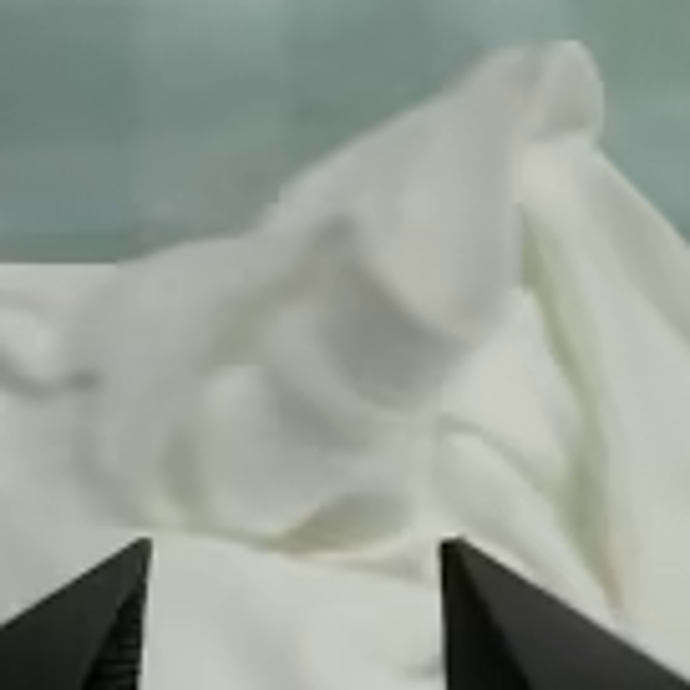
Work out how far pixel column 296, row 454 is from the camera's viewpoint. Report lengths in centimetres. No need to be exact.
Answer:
I'd say 30cm.
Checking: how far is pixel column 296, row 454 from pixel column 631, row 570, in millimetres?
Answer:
I get 97mm.
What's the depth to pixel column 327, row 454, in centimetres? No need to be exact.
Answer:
30cm, roughly.
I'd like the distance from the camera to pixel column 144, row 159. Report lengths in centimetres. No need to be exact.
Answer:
Its depth is about 31cm.
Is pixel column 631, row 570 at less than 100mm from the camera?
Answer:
no
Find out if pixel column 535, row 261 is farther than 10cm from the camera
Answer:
yes
